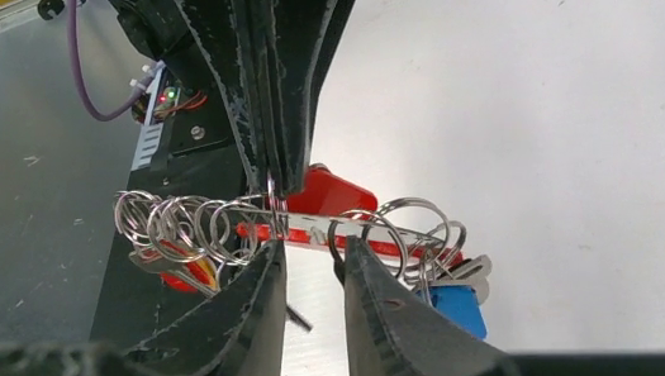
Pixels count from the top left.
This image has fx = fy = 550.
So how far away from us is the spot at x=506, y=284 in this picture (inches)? 13.9
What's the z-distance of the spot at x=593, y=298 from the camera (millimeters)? 330
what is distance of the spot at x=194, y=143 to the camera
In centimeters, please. 52.3
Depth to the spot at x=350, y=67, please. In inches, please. 20.2
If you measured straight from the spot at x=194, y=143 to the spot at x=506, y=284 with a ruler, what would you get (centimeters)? 31.6
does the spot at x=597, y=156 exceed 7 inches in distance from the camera Yes.
